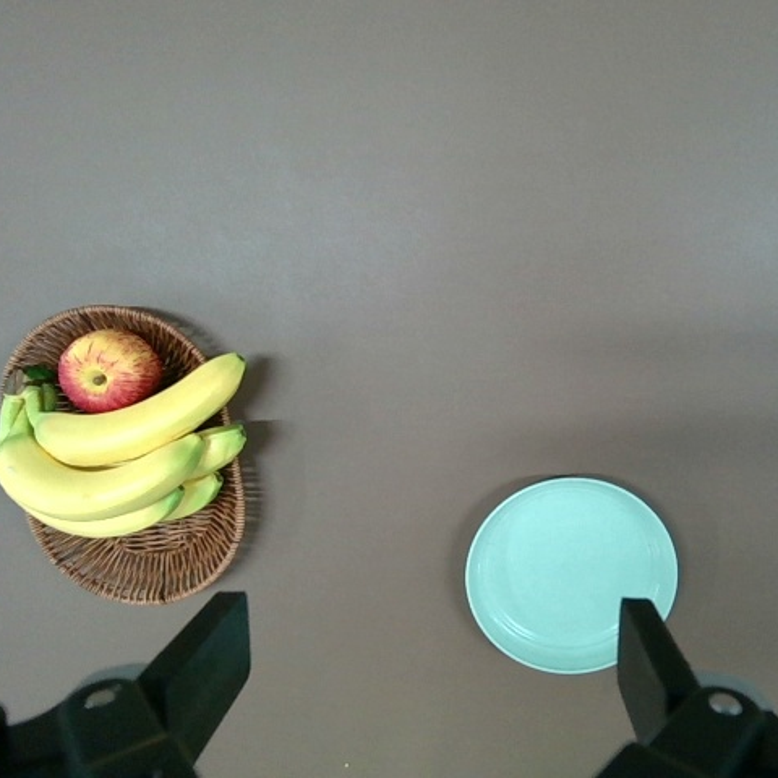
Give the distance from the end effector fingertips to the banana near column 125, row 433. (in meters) 0.435
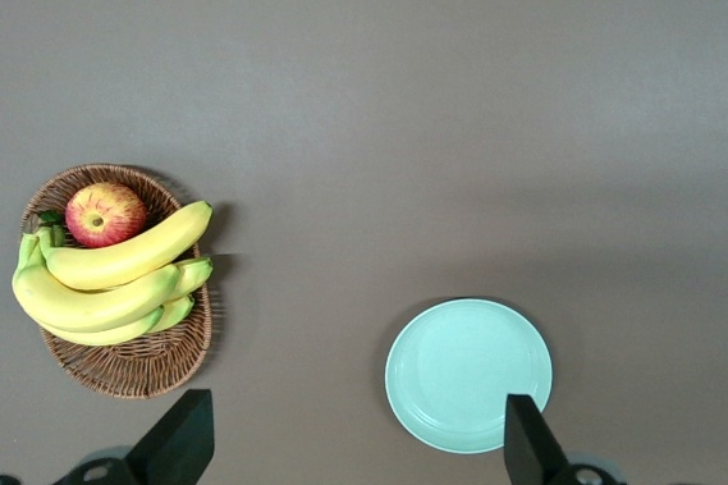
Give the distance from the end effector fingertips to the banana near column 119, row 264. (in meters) 0.436
